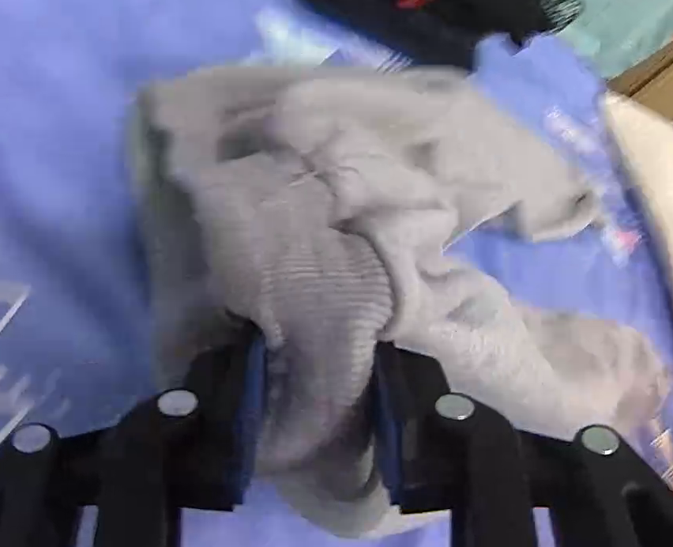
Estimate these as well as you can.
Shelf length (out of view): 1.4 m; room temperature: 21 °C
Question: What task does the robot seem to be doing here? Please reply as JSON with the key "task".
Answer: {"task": "grasping a grey piece of fabric"}

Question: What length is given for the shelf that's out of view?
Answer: The shelf's length is given as 1.4 m.

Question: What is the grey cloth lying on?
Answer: A blue surface with some pale markings

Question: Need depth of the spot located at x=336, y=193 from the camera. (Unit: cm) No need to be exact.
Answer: 13cm

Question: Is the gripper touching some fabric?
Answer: Yes, it is.

